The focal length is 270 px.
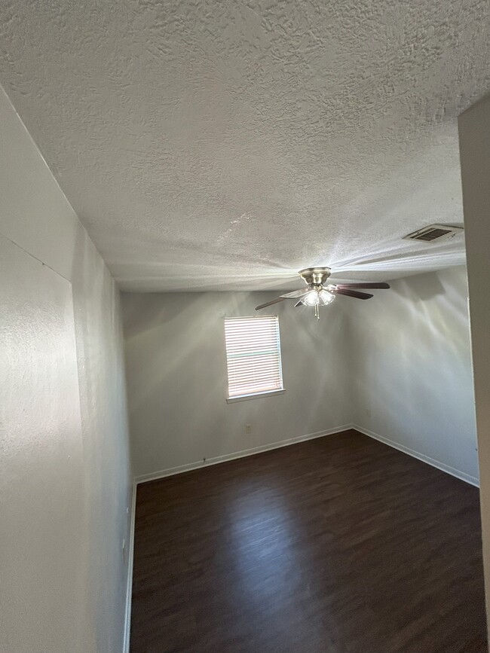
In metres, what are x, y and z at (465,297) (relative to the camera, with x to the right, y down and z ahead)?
(2.40, -0.32, 2.88)

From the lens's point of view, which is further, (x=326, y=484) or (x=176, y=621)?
(x=326, y=484)

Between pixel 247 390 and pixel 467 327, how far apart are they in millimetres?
2788

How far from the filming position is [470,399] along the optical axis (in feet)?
9.48

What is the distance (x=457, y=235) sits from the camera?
5.23ft

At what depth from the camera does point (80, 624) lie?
29.8 inches

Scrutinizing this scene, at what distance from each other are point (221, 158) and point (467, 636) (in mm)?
2798

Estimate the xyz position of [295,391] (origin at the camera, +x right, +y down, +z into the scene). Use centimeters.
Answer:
(79, 101, 413)

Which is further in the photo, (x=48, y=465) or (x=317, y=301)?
(x=317, y=301)

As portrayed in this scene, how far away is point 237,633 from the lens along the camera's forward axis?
1.64 meters

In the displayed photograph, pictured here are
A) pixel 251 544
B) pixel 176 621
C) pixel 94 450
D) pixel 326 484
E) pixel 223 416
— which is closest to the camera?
pixel 94 450

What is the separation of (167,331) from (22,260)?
2954 mm

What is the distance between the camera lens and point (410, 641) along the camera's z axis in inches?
60.9

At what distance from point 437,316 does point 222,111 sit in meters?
3.51

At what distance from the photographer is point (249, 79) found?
51cm

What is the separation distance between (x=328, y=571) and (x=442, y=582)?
2.54 feet

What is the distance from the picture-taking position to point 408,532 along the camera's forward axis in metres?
2.30

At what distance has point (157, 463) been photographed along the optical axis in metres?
3.39

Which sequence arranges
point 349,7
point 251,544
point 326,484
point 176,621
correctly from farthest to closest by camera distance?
point 326,484, point 251,544, point 176,621, point 349,7

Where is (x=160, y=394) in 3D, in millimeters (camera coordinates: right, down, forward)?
(-1083, 874, 3416)

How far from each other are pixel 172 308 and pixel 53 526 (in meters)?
3.02

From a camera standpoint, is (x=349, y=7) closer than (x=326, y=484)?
Yes

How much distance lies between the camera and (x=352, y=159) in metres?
0.80
